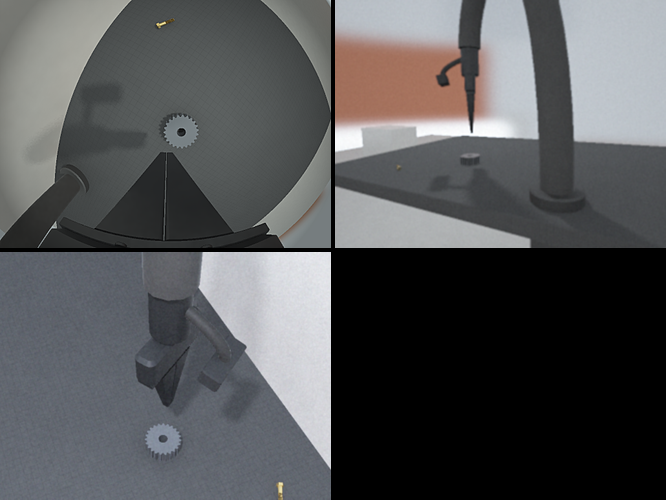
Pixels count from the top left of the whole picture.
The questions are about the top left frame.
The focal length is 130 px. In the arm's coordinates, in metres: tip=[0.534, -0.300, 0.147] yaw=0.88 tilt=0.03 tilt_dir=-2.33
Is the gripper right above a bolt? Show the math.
Bolt: at (164, 22)
Spot straight below the gripper: (168, 136)
Error right in the picture ≈ -0.011 m
Error up in the picture ≈ 0.186 m
Picture right, in the arm's axes = (cos(yaw), sin(yaw)) = (cos(0.88), sin(0.88)) = (0.637, 0.771)
Picture up, in the arm's axes = (-sin(yaw), cos(yaw)) = (-0.771, 0.637)
Move = error right * picture right + error up * picture up = -0.011 * (0.637, 0.771) + 0.186 * (-0.771, 0.637) = (-0.150, 0.110) m
Goal = tip + move = (0.534, -0.300) + (-0.150, 0.110) = (0.384, -0.190) m
Length of the move = sqrt((-0.150)^2 + 0.110^2) = 0.186 m
Lined up (within 0.02 m)? 0.186 >= 0.02, so no
